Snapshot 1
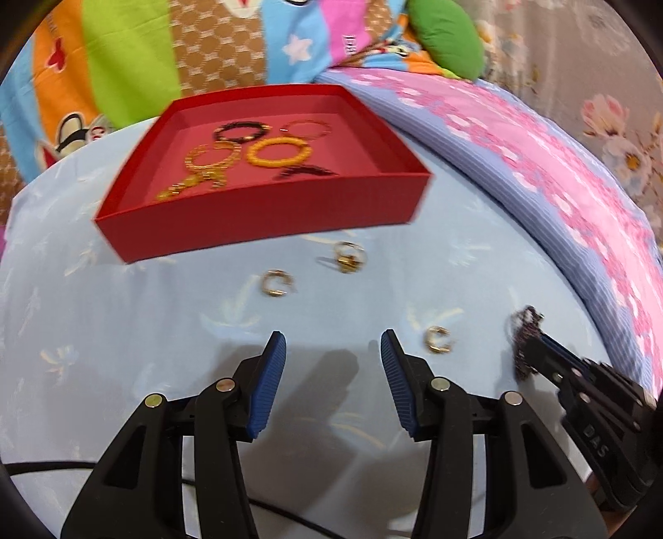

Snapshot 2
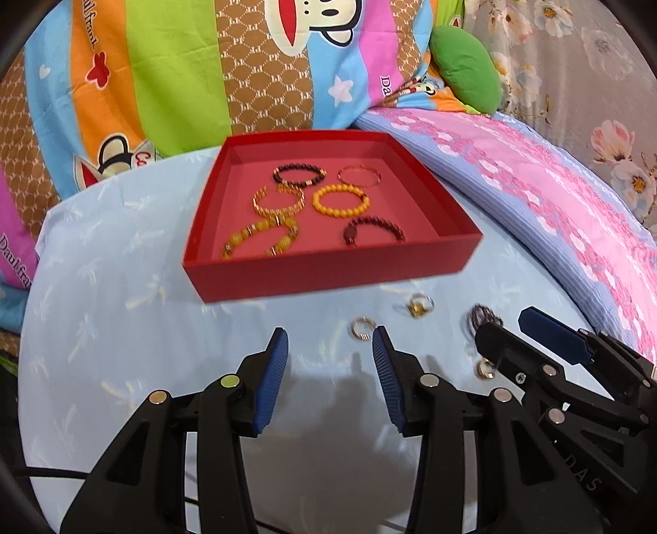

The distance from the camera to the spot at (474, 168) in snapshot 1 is 245mm.
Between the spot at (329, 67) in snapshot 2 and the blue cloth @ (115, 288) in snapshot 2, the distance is 443mm.
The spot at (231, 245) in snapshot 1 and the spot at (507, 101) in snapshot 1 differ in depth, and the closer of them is the spot at (231, 245) in snapshot 1.
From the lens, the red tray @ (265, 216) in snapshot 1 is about 158mm away.
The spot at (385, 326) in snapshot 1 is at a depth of 150mm.
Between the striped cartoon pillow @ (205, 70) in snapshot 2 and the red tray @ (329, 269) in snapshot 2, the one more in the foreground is the red tray.
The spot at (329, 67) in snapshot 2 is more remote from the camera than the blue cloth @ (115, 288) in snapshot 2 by 144mm.
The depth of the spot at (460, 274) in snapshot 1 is 180mm.
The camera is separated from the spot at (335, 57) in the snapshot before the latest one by 360mm.
